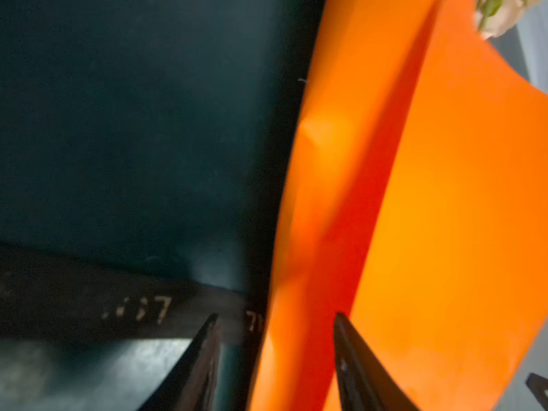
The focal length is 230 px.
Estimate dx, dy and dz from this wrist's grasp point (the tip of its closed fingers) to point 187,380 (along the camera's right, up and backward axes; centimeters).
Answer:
(-2.4, 0.4, 3.1)

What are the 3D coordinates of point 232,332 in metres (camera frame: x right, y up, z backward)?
(-0.021, -0.059, -0.116)

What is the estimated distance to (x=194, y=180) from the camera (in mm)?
97

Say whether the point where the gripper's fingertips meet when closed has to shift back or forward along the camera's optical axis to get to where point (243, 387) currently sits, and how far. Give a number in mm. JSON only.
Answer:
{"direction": "forward", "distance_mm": 29}

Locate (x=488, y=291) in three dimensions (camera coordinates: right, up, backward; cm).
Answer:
(15.1, -5.7, -16.1)

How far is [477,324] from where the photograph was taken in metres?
0.162

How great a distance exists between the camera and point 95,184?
0.259 ft

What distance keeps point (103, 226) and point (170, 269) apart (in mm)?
29

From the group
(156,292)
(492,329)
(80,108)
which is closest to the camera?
(80,108)

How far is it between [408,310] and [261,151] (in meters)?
0.123

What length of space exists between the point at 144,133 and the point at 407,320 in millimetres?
165

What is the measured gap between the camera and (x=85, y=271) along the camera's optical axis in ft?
0.266

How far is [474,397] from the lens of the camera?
0.566 feet

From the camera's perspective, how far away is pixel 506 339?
17.3cm

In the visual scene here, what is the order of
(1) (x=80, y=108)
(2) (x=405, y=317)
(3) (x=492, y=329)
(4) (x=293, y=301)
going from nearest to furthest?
1. (1) (x=80, y=108)
2. (4) (x=293, y=301)
3. (2) (x=405, y=317)
4. (3) (x=492, y=329)

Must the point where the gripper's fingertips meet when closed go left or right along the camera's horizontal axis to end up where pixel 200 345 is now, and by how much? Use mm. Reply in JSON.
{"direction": "left", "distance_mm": 25}

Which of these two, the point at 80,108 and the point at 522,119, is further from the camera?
the point at 522,119

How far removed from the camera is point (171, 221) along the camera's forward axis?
0.309 ft

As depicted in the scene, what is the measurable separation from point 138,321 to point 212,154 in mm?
69

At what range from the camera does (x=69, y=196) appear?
0.076 meters

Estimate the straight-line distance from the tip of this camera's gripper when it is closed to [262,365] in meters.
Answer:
0.028

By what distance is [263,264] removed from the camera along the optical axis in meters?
0.122

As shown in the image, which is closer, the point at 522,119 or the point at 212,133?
the point at 212,133

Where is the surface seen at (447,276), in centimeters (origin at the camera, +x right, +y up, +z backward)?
(11.1, -4.2, -14.6)

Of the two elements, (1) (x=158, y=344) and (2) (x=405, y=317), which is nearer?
(1) (x=158, y=344)

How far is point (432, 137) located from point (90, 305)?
17.0 centimetres

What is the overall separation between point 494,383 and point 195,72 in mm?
281
